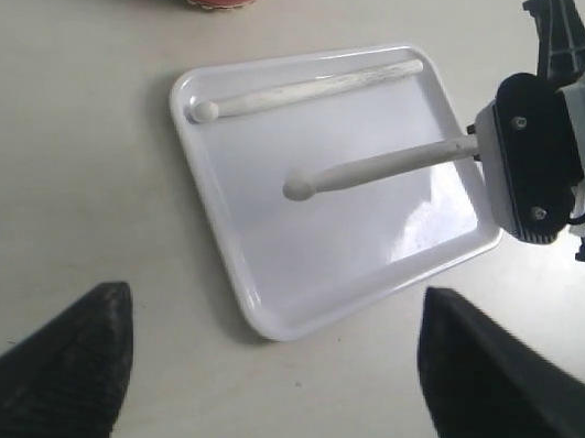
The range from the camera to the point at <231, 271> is 35.1cm.
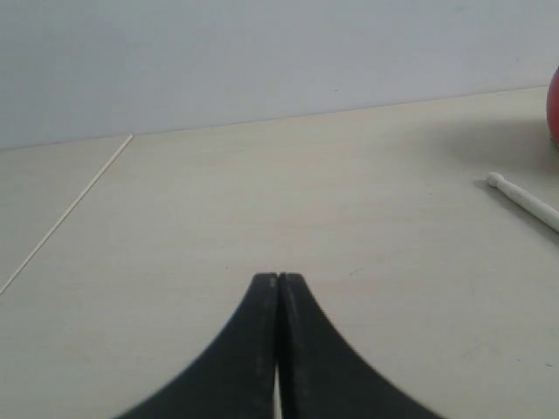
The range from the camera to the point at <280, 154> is 58.2cm.
